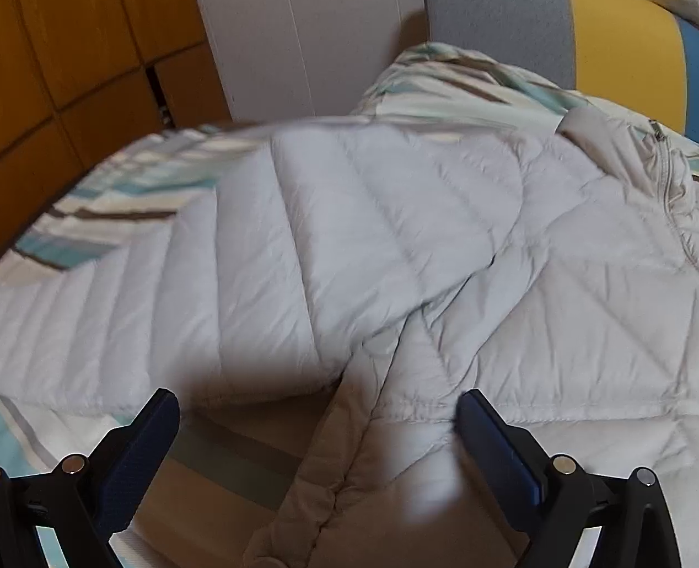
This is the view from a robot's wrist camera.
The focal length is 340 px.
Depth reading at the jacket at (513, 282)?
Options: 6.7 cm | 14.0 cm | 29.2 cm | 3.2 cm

14.0 cm

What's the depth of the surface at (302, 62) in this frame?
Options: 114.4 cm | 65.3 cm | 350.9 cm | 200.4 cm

114.4 cm

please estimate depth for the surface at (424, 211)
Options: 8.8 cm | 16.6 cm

16.6 cm

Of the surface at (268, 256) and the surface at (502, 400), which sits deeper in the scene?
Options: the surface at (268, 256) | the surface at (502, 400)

the surface at (268, 256)

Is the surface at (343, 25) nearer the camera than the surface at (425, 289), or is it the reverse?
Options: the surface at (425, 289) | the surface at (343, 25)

the surface at (425, 289)

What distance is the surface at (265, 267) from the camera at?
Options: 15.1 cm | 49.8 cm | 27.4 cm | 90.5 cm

15.1 cm

